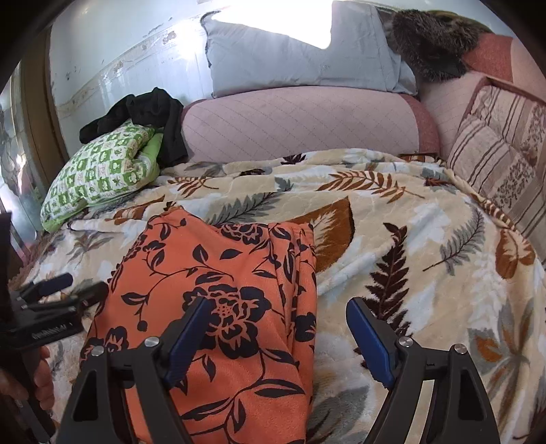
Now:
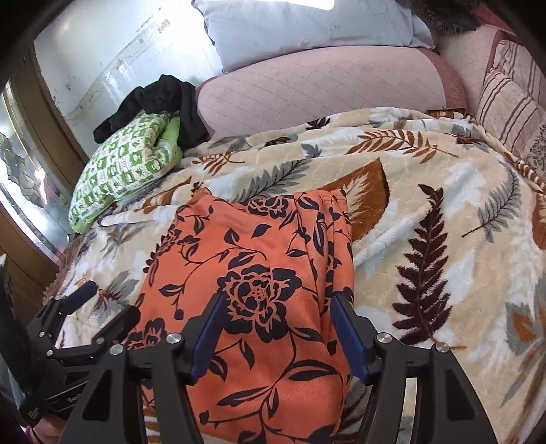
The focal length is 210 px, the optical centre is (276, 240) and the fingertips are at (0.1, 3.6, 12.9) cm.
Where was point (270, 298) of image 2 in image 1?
[238, 316]
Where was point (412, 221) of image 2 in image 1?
[375, 256]
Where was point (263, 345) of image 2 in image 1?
[227, 361]
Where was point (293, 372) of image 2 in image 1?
[260, 388]
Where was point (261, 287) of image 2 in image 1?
[227, 305]
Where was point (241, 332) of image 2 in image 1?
[205, 348]
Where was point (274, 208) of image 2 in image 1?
[248, 235]
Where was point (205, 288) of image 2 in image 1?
[171, 301]
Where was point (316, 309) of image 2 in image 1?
[283, 332]
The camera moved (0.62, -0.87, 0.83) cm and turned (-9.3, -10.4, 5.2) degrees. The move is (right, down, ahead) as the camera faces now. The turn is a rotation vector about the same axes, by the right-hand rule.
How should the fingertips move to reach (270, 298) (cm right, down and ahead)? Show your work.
Match in image 1: (238, 316)
Lens distortion: too large to triangulate
Estimated depth ≈ 15.6 cm
Right of the camera = (x − centre x) × depth / focal length = (270 − 276) × 15.6 / 210 = -0.4 cm
Down from the camera = (y − centre y) × depth / focal length = (298 − 240) × 15.6 / 210 = 4.3 cm
From the fingertips = (right, down, depth) − fingertips = (-0.4, 4.3, 15.6) − (0.1, 3.6, 12.9) = (-0.5, 0.7, 2.7) cm
Between the fingers? no
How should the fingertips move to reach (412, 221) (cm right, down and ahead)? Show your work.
Match in image 1: (375, 256)
Lens distortion: too large to triangulate
Estimated depth ≈ 20.4 cm
Right of the camera ≈ 15.6 cm
Down from the camera ≈ -2.2 cm
From the fingertips = (right, down, depth) − fingertips = (15.6, -2.2, 20.4) − (0.1, 3.6, 12.9) = (15.5, -5.8, 7.5) cm
Between the fingers? no
